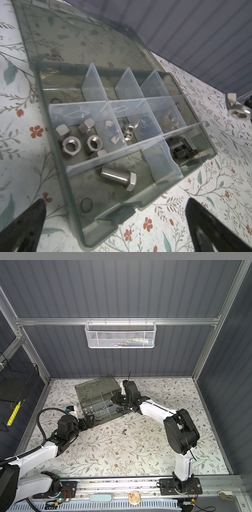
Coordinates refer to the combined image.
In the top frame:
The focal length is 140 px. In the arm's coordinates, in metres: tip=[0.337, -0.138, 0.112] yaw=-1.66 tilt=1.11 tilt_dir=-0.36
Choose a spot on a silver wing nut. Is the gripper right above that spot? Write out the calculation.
Silver wing nut: pixel (238, 109)
Where the gripper would land: (76, 213)
Error right in the picture ≈ 0.120 m
Error up in the picture ≈ 0.085 m
Picture right, in the arm's axes = (cos(yaw), sin(yaw)) = (cos(-1.66), sin(-1.66)) = (-0.089, -0.996)
Picture up, in the arm's axes = (-sin(yaw), cos(yaw)) = (0.996, -0.089)
Move = error right × picture right + error up × picture up = 0.120 × (-0.089, -0.996) + 0.085 × (0.996, -0.089) = (0.074, -0.127) m
New position = tip + move = (0.337, -0.138) + (0.074, -0.127) = (0.411, -0.265) m
Distance to move = √(0.074² + (-0.127)²) = 0.147 m
Lined up (within 0.02 m)? 0.147 ≥ 0.02, so no
